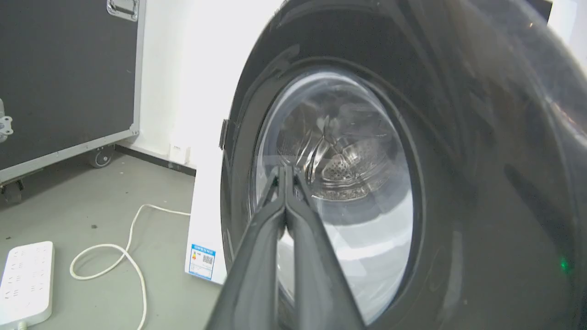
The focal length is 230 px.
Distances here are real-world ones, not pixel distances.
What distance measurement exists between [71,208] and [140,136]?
485 mm

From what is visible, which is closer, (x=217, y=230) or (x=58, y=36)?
(x=217, y=230)

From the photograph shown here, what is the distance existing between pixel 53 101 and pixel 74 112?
90 millimetres

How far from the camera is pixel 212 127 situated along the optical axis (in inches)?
18.25

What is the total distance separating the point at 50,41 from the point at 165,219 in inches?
26.57

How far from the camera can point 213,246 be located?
0.577 metres

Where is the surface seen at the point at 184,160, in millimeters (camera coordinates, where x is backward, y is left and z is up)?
(-1153, 552, -2)

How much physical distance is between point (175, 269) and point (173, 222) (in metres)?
0.223

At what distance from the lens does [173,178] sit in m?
1.112

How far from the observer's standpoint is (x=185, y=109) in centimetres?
107.0

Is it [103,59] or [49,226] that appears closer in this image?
[49,226]

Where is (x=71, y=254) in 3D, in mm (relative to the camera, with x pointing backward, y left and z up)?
(-620, 642, -277)

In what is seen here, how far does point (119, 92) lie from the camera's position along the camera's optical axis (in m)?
0.952

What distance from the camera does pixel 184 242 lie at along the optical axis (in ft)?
2.496

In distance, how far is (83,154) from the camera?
103.6cm

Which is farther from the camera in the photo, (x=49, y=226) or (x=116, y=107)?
(x=116, y=107)

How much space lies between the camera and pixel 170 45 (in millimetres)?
970
